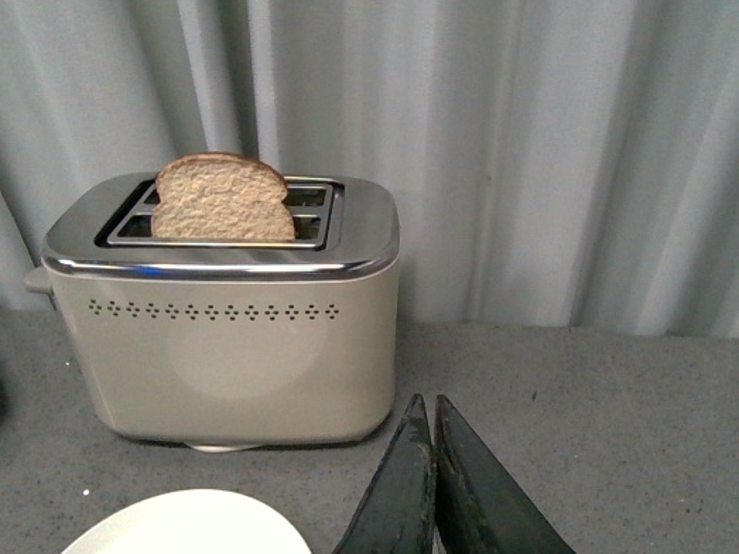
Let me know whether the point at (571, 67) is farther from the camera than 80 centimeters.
No

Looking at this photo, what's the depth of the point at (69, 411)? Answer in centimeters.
49.8 centimeters

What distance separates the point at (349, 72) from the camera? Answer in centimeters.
53.4 centimeters

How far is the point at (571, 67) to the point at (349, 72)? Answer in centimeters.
19.9 centimeters

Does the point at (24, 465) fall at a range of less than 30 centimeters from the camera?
No

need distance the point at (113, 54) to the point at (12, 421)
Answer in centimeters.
33.2 centimeters

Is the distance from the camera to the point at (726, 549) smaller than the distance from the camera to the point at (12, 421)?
Yes

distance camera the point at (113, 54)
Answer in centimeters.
48.0 centimeters

